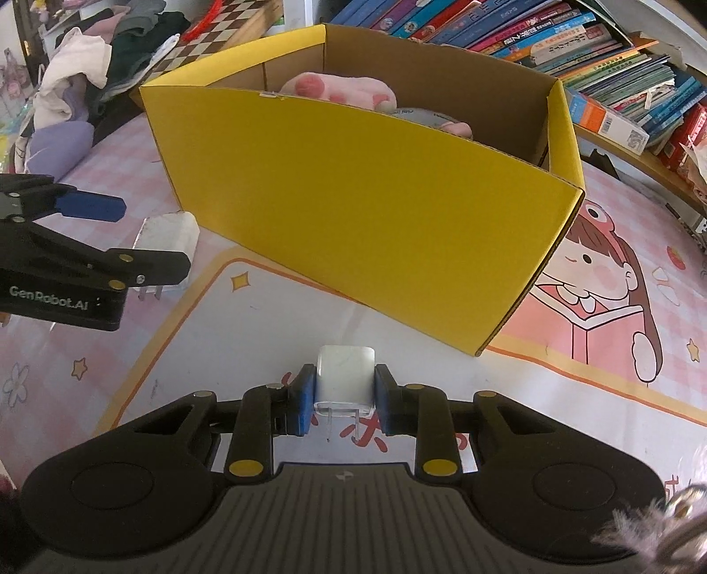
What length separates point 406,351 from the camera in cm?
18.1

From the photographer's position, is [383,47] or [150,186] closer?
[383,47]

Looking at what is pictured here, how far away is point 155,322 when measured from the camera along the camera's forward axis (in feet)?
0.621

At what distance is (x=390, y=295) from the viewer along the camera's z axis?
0.577 ft

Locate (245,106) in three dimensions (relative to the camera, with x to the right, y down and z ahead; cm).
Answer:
(-4.4, -8.3, 12.5)

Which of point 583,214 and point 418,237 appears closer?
point 418,237

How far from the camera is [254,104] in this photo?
0.122 meters

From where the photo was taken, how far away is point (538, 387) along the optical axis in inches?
6.53

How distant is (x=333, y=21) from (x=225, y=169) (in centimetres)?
47.0

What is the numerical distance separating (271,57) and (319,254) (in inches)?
7.62

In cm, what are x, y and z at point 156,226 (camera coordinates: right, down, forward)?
(-13.1, -4.8, 20.3)

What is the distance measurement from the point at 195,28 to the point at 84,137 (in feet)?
0.898

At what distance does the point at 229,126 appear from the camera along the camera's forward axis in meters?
0.139

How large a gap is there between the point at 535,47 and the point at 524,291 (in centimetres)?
46.1

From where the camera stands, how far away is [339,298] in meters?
0.201

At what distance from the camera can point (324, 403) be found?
5.07 inches

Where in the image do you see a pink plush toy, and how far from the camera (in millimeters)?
(349, 88), 239 millimeters

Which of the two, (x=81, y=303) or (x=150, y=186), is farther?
(x=150, y=186)
